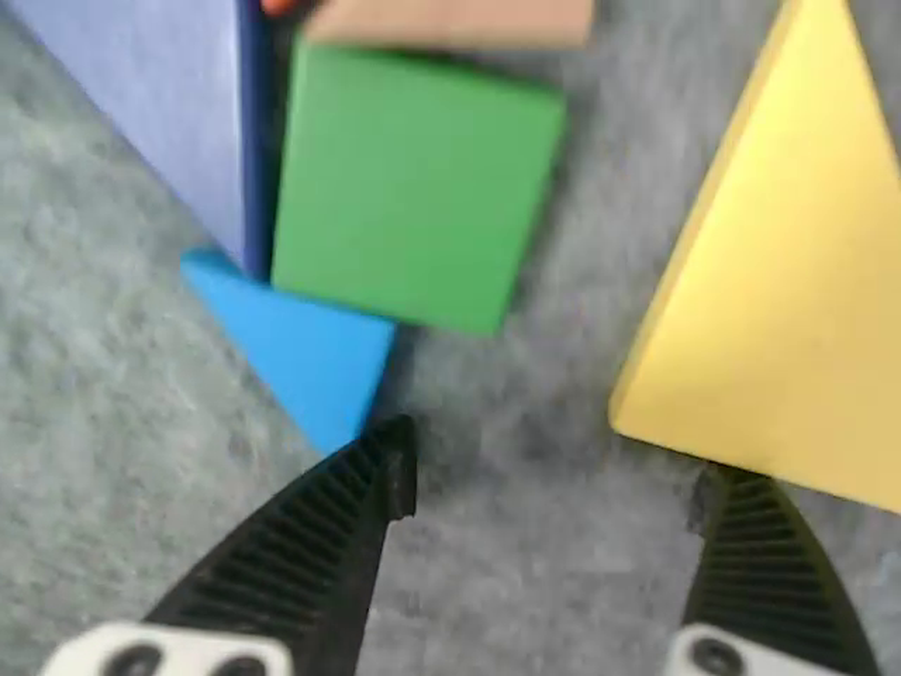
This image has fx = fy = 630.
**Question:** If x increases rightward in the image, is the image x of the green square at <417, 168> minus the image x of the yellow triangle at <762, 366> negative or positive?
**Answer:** negative

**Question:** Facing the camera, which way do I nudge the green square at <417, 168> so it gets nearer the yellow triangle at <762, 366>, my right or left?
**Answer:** left

